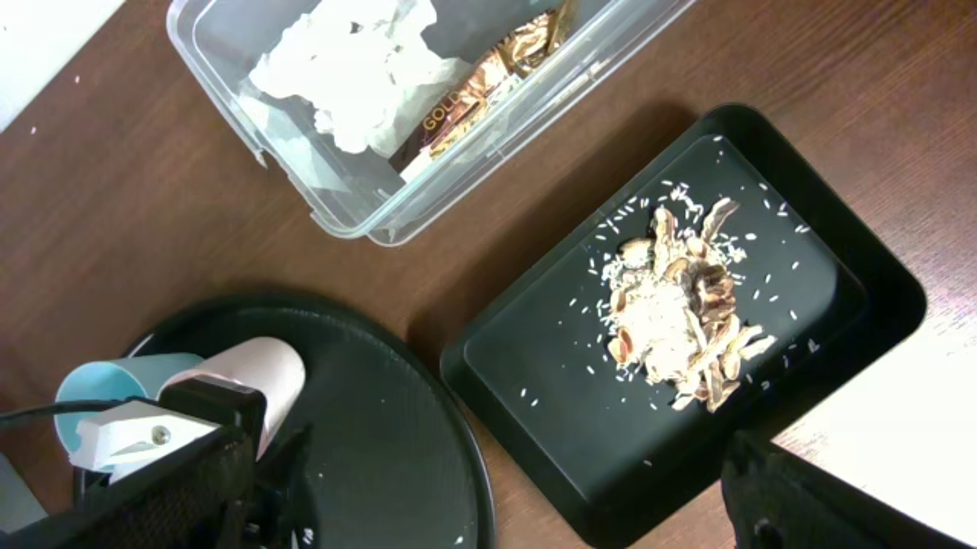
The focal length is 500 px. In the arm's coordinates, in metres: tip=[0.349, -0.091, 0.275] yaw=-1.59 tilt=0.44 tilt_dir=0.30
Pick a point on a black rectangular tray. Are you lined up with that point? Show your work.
Black rectangular tray: at (619, 456)
Spot straight below the gripper: (540, 314)
Error right in the picture ≈ 0.060 m
Error up in the picture ≈ -0.106 m
Picture right, in the arm's axes = (cos(yaw), sin(yaw)) = (cos(-1.59), sin(-1.59)) = (-0.019, -1.000)
Picture up, in the arm's axes = (-sin(yaw), cos(yaw)) = (1.000, -0.019)
Move = error right * picture right + error up * picture up = 0.060 * (-0.019, -1.000) + (-0.106) * (1.000, -0.019) = (-0.107, -0.058) m
New position = tip + move = (0.349, -0.091) + (-0.107, -0.058) = (0.242, -0.149) m
Distance to move = sqrt((-0.107)^2 + (-0.058)^2) = 0.122 m
Lined up (within 0.02 m)? 0.122 >= 0.02, so no
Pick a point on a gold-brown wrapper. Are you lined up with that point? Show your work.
Gold-brown wrapper: at (521, 52)
Spot straight below the gripper: (540, 314)
Error right in the picture ≈ -0.013 m
Error up in the picture ≈ 0.182 m
Picture right, in the arm's axes = (cos(yaw), sin(yaw)) = (cos(-1.59), sin(-1.59)) = (-0.019, -1.000)
Picture up, in the arm's axes = (-sin(yaw), cos(yaw)) = (1.000, -0.019)
Move = error right * picture right + error up * picture up = -0.013 * (-0.019, -1.000) + 0.182 * (1.000, -0.019) = (0.182, 0.010) m
New position = tip + move = (0.349, -0.091) + (0.182, 0.010) = (0.531, -0.081) m
Distance to move = sqrt(0.182^2 + 0.010^2) = 0.182 m
Lined up (within 0.02 m)? 0.182 >= 0.02, so no
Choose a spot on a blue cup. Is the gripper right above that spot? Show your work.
Blue cup: at (107, 380)
Spot straight below the gripper: (540, 314)
Error right in the picture ≈ -0.304 m
Error up in the picture ≈ -0.050 m
Picture right, in the arm's axes = (cos(yaw), sin(yaw)) = (cos(-1.59), sin(-1.59)) = (-0.019, -1.000)
Picture up, in the arm's axes = (-sin(yaw), cos(yaw)) = (1.000, -0.019)
Move = error right * picture right + error up * picture up = -0.304 * (-0.019, -1.000) + (-0.050) * (1.000, -0.019) = (-0.044, 0.305) m
New position = tip + move = (0.349, -0.091) + (-0.044, 0.305) = (0.305, 0.214) m
Distance to move = sqrt((-0.044)^2 + 0.305^2) = 0.308 m
Lined up (within 0.02 m)? 0.308 >= 0.02, so no
